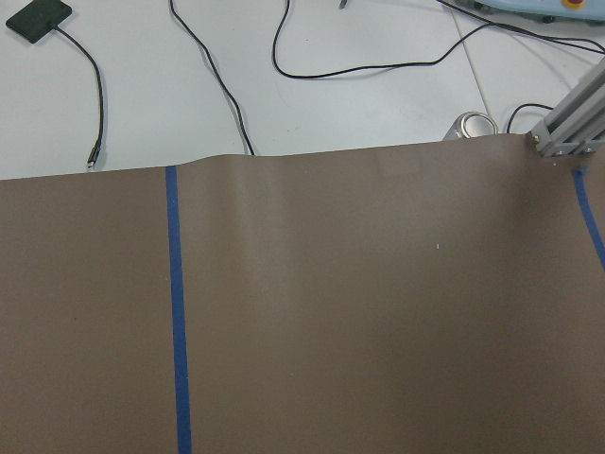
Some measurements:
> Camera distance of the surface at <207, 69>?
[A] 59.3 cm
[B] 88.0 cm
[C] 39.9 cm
A
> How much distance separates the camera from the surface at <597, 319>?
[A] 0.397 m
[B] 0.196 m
A
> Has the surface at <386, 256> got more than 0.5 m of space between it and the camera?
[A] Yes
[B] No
B
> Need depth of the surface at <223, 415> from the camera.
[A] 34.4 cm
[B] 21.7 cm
A
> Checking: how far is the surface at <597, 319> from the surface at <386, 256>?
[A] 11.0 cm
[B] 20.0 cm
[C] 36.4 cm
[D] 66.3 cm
B
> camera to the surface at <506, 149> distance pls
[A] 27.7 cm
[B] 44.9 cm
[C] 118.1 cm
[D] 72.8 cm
B
